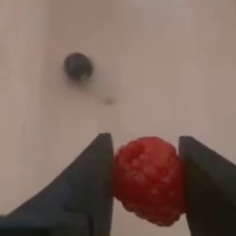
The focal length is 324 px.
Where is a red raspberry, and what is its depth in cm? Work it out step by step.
Location: (148, 187)
Opposite edges: (146, 136), (151, 222)
Apparent size = sqrt((151 - 146)^2 + (222 - 136)^2) = 86 px
Actual size ≈ 2.5 cm
Distance from the camera = focal length * actual size / apparent size = 324 * 2.5 / 86 = 9.4 cm
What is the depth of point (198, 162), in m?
0.085
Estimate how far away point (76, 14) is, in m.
0.315
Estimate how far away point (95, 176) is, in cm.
7.5
